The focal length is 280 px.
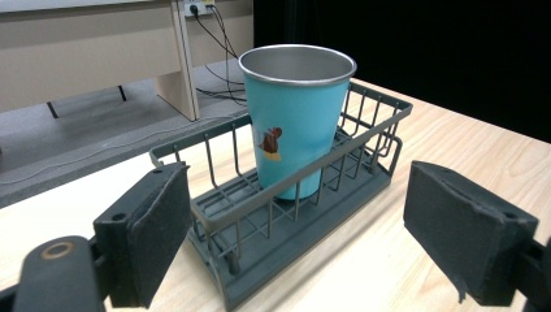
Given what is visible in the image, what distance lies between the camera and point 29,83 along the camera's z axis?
1222 mm

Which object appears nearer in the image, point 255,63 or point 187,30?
point 255,63

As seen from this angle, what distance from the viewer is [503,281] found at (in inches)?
2.58

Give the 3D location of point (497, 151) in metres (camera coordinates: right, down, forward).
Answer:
(0.312, -0.007, 0.394)

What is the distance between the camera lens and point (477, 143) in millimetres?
410

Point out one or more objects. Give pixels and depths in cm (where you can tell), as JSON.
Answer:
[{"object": "cup", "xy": [298, 117], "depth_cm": 19.3}, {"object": "rack", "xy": [290, 215]}]

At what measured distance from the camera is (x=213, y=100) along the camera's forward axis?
6.747ft

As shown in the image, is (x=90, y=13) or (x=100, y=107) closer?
(x=90, y=13)

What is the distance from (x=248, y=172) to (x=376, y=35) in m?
0.959

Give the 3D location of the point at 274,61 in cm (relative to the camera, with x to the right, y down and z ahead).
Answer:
(-0.1, -8.4, 25.0)

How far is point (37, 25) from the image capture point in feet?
3.795

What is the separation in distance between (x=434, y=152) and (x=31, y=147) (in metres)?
1.989

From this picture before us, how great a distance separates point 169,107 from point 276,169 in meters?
1.953

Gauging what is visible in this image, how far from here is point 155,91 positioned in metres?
2.205

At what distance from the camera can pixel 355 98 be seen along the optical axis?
0.535 meters

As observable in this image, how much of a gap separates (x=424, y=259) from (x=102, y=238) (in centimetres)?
27.1

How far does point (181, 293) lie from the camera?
0.229m

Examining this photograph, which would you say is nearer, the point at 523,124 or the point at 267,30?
the point at 523,124
